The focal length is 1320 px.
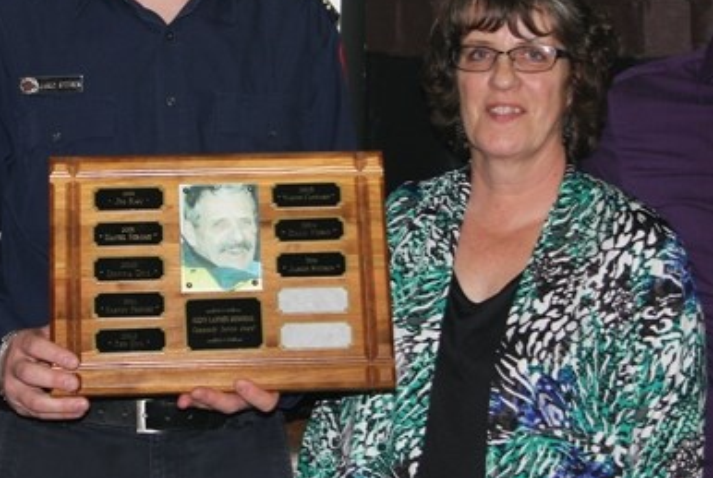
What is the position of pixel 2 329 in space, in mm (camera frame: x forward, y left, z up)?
(2132, 576, -148)

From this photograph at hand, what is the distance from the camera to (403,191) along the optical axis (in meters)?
2.29

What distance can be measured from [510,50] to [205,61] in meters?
0.54

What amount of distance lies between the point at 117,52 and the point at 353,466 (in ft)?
2.69

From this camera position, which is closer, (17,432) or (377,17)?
(17,432)

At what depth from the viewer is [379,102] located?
9.64 feet

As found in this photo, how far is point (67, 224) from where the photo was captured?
1.98 meters

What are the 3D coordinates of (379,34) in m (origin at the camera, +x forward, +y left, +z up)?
(2.92, -0.05, 0.45)

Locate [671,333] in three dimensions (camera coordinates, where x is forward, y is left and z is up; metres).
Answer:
(1.99, -0.46, -0.14)

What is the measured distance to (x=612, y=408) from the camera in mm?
1997

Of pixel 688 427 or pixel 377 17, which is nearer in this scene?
pixel 688 427

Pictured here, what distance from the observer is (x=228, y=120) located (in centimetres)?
230

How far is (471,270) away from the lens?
6.97ft

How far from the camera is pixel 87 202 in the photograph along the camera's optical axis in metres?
1.99

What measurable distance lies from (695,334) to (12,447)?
3.60 ft

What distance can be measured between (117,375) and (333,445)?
415mm

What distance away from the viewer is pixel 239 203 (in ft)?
6.67

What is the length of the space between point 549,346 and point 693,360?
213 millimetres

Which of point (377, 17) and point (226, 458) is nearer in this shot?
point (226, 458)

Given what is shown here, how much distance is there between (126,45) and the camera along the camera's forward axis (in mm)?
2295

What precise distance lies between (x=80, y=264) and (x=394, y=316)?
498 mm
